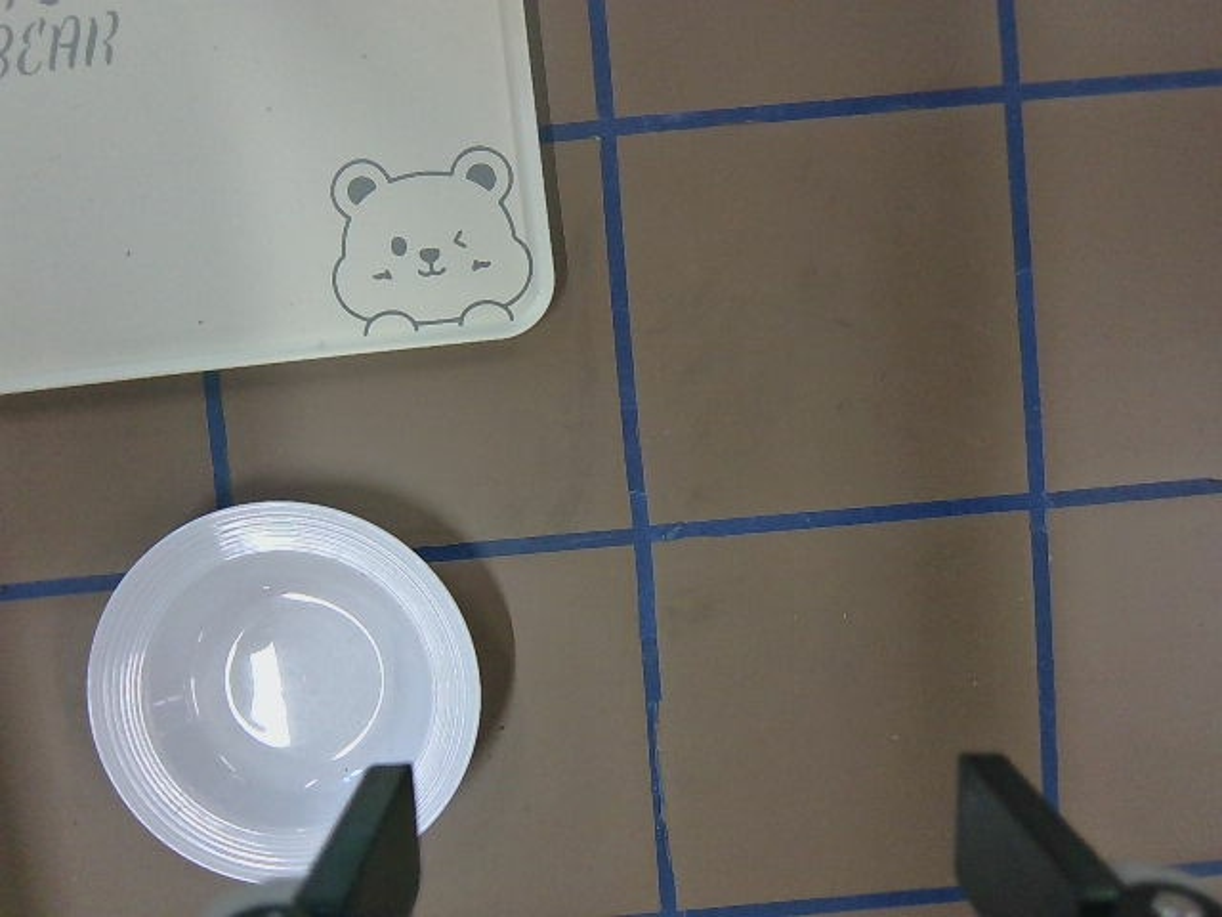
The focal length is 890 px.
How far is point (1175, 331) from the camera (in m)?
0.525
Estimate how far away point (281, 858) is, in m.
0.513
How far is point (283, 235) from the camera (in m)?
0.516
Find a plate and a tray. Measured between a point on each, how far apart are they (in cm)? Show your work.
Plate: at (283, 688), depth ≈ 53.1 cm
Tray: at (228, 191), depth ≈ 51.4 cm
Gap in the image plane ≈ 29.3 cm
Depth gap = 53.1 − 51.4 = 1.7 cm
Total distance = √(gap in the image plane² + depth gap²) = √(29.3² + 1.7²) = 29.3 cm
